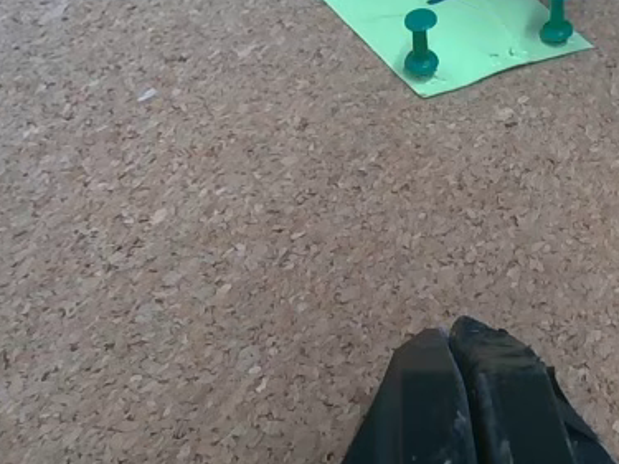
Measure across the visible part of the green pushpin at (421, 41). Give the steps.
Real span ≈ 1.4 cm
Endpoints: (421, 9), (421, 76)
Apparent span = 76 - 9 = 67 px
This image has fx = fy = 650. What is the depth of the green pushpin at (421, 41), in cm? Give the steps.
Distance = focal length · real span / apparent span = 650 · 1.4 / 67 = 13.6 cm
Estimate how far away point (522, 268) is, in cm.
11.8
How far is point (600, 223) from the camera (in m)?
0.125
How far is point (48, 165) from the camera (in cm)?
12.6
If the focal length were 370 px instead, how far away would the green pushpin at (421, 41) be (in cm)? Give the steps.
Distance = focal length · real span / apparent span = 370 · 1.4 / 67 = 7.7 cm
